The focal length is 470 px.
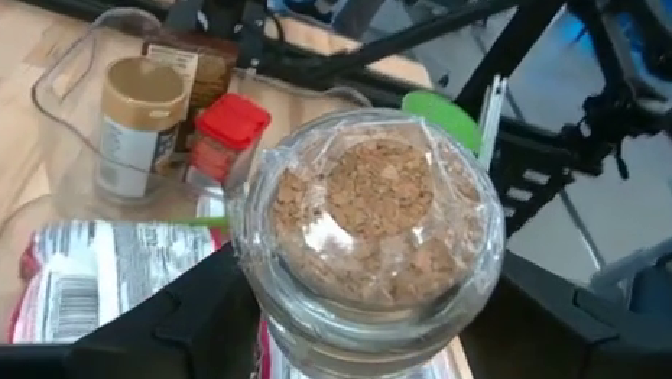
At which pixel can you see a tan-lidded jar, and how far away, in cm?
[142, 123], 32.7 cm

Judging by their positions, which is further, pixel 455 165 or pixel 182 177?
pixel 182 177

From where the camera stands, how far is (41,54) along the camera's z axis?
474 mm

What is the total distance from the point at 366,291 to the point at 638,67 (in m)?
0.797

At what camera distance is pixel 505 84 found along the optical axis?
640 millimetres

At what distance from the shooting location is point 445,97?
2.225 ft

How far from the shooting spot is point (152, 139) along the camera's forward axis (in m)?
0.341

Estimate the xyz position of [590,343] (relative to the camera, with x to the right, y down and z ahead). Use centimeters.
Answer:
(3.2, 1.9, 6.0)

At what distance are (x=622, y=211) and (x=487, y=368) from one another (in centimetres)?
287.9

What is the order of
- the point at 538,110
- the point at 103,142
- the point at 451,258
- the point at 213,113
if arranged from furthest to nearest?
the point at 538,110 > the point at 213,113 > the point at 103,142 > the point at 451,258

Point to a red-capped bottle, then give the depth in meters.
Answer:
(226, 135), 0.375 meters

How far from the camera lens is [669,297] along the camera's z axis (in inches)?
46.85

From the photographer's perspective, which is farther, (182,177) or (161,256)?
(182,177)

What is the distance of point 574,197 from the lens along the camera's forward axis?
2457mm

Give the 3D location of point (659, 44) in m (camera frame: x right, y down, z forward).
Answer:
(0.457, -0.206, 0.666)

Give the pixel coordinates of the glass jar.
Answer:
[367, 240]

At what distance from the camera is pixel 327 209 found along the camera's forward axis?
66 millimetres

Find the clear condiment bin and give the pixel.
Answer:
(68,64)

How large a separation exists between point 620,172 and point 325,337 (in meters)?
0.843

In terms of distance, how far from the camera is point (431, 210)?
67 mm

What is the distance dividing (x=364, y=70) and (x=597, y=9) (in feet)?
1.351
